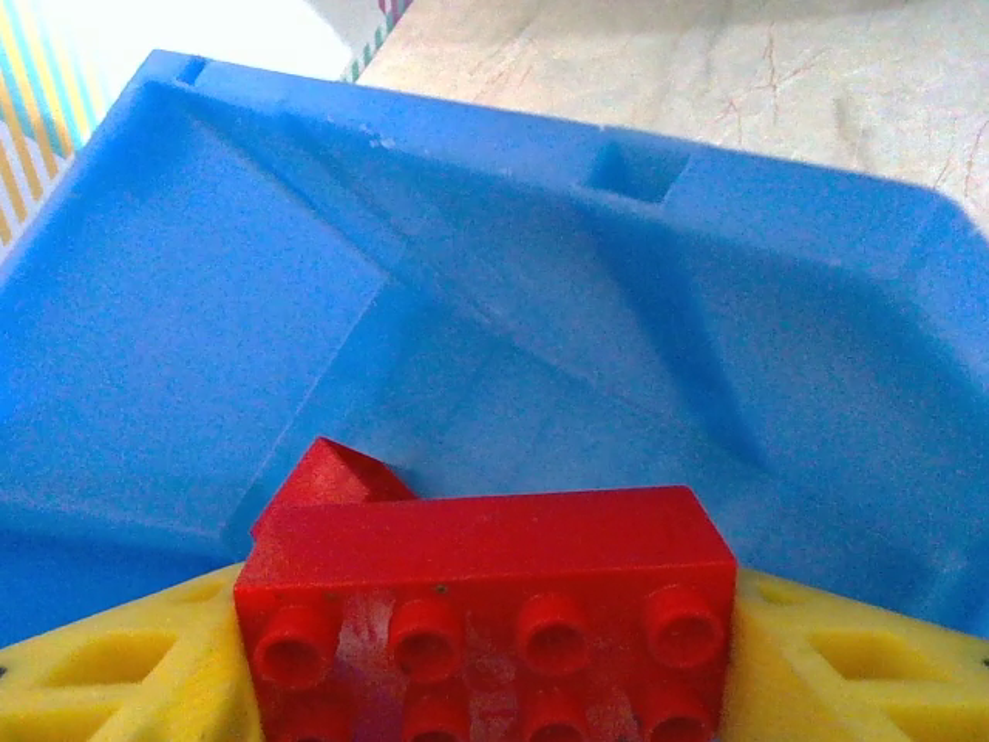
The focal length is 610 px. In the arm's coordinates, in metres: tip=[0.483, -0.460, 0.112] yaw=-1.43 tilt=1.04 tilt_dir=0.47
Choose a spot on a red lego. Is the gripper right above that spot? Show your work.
Red lego: at (487, 578)
Spot straight below the gripper: (490, 602)
Offset right in the image ≈ 0.011 m
Offset up in the image ≈ -0.001 m
Image right, in the arm's axes = (cos(yaw), sin(yaw)) = (cos(-1.43), sin(-1.43)) = (0.140, -0.990)
Image up, in the arm's axes = (-sin(yaw), cos(yaw)) = (0.990, 0.140)
Move = offset right * image right + offset up * image up = 0.011 * (0.140, -0.990) + (-0.001) * (0.990, 0.140) = (0.001, -0.011) m
Goal = tip + move = (0.483, -0.460) + (0.001, -0.011) = (0.484, -0.471) m
Distance to move = sqrt(0.001^2 + (-0.011)^2) = 0.011 m
Lined up (within 0.02 m)? 0.011 < 0.02, so yes
